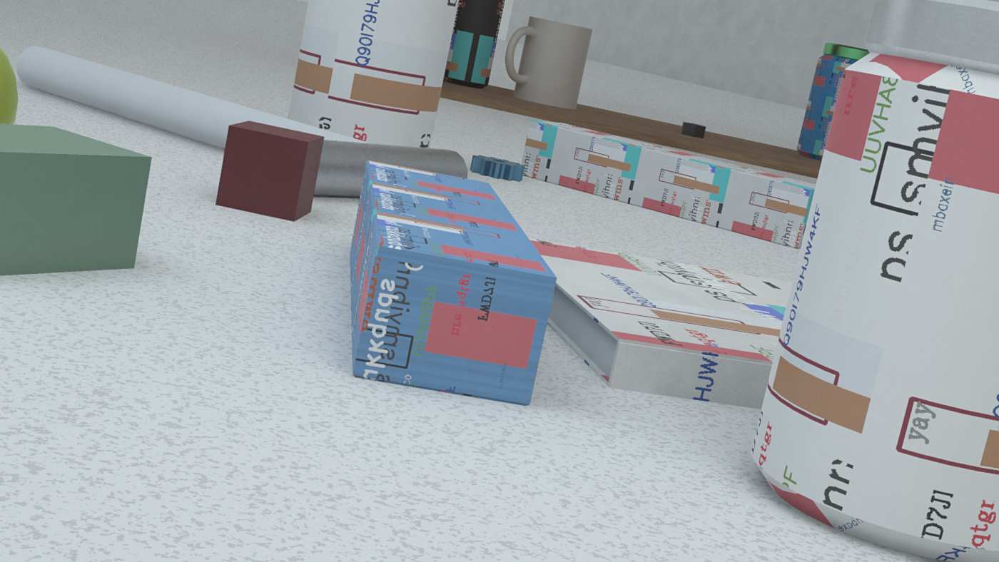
The gear seen at (497, 168) is at a depth of 35.6 inches.
The box seen at (669, 182) is farther from the camera than the cube seen at (269, 170) by 12.0 inches.
Ranking the hammer seen at (215, 118) and the spot at pixel (477, 26) by depth, the farther comes out as the spot at pixel (477, 26).
The direct distance between the hammer seen at (215, 118) and the gear seen at (497, 168) works out to 8.1 inches.
